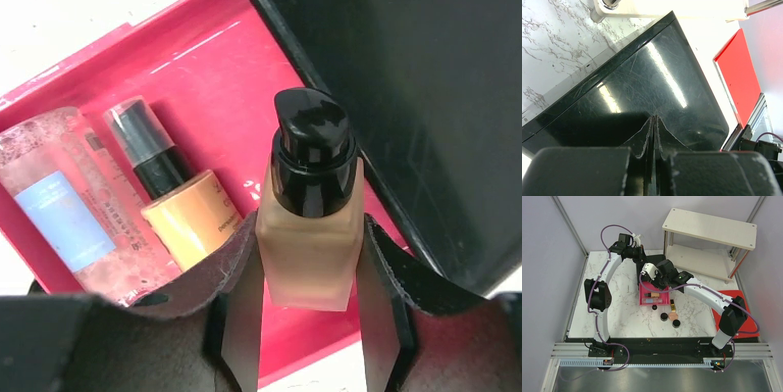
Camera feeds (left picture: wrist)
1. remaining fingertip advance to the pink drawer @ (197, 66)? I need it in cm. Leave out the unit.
8.0
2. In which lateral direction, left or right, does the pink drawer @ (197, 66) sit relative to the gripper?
left
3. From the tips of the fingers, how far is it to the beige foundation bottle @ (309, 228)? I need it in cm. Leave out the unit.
3.4
